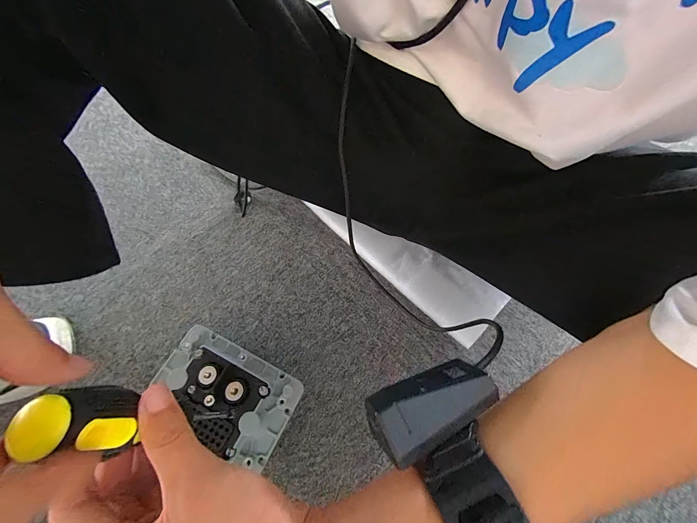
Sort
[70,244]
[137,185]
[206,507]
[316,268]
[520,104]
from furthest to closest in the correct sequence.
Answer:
[137,185] > [316,268] > [70,244] > [520,104] > [206,507]

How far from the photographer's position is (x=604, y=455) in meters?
0.141

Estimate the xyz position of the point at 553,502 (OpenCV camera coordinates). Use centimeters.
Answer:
(9.5, 11.2, 13.9)

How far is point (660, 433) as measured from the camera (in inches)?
5.51

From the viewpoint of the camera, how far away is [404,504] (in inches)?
5.83

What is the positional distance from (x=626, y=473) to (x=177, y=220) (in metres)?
0.556

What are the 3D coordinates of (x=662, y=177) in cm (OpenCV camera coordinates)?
(22.1, -5.9, 21.1)

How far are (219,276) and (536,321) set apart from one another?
0.457m

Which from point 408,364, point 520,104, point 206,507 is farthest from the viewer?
point 408,364

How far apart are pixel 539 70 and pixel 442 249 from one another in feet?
0.701

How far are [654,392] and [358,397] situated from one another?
282 millimetres

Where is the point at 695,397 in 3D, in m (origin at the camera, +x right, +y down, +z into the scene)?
(0.167, 0.065, 0.144)

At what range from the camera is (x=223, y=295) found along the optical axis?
42.6cm

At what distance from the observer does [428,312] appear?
387 millimetres

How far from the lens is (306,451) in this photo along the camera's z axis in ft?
1.130

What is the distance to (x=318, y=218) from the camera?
483 mm

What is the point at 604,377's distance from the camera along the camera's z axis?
0.522 ft

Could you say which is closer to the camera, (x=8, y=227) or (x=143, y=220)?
(x=8, y=227)

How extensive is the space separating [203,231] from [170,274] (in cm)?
8.1

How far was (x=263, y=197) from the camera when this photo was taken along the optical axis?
501 millimetres

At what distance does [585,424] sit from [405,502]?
3.89 inches

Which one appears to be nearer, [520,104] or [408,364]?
[520,104]

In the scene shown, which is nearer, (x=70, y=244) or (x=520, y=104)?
(x=520, y=104)
